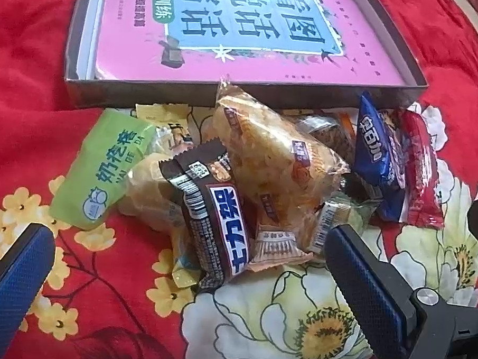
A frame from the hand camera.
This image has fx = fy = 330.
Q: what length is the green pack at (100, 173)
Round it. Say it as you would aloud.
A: Eight centimetres
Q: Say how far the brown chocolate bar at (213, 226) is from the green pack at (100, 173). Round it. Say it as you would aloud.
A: Eight centimetres
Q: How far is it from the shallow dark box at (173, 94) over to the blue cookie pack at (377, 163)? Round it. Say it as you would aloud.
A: Fourteen centimetres
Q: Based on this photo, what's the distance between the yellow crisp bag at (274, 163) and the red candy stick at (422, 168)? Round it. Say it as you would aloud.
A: Fourteen centimetres
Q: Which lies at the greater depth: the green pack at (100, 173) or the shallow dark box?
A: The shallow dark box
